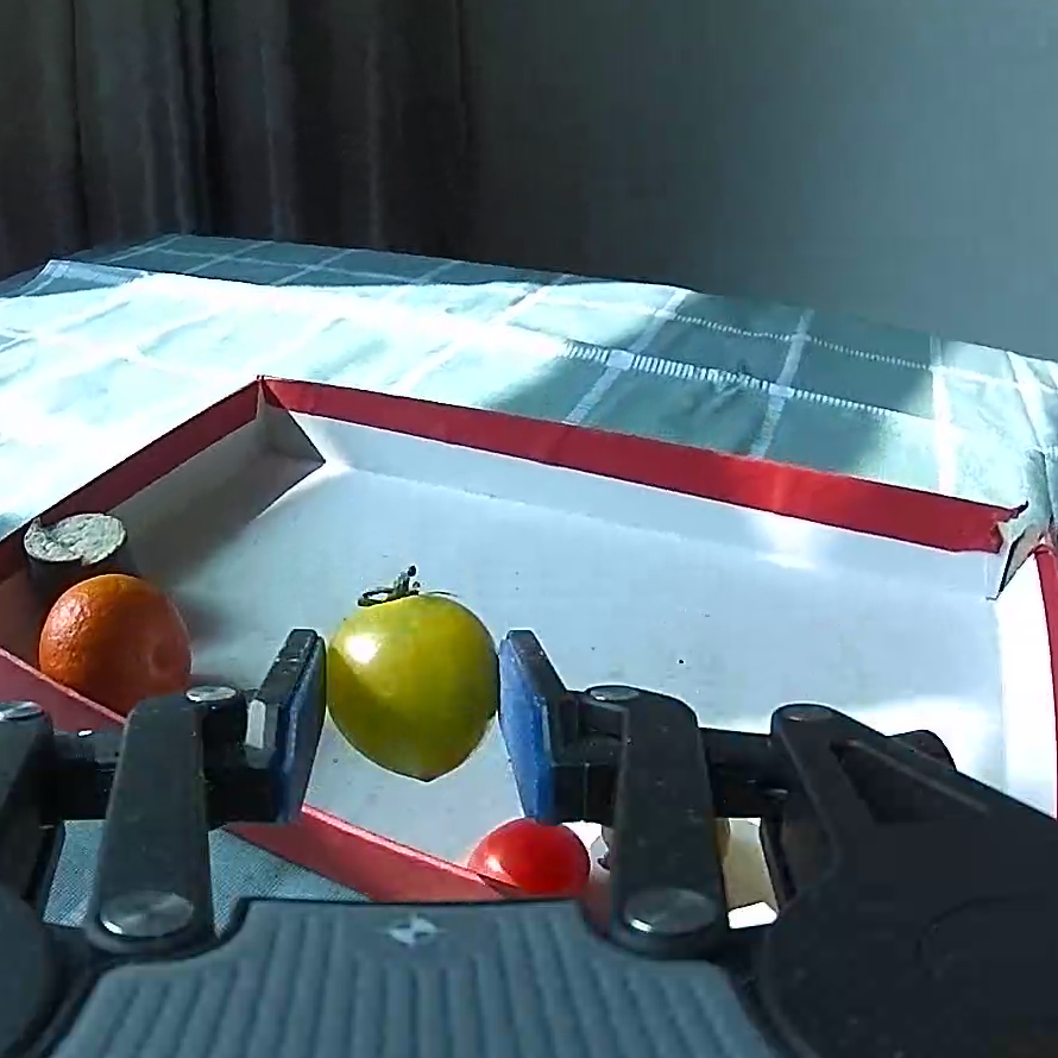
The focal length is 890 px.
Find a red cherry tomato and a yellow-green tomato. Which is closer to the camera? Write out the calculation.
Red cherry tomato: at (530, 855), depth ≈ 16.8 cm
Yellow-green tomato: at (411, 685), depth ≈ 12.7 cm
Depths: 12.7 < 16.8
Closer to the camera: yellow-green tomato
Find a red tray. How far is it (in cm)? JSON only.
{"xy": [659, 463], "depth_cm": 32.0}
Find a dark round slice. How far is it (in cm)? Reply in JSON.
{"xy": [76, 548], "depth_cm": 27.3}
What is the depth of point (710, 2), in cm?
101.7
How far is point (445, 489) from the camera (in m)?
0.356
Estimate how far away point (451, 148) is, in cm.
135.9
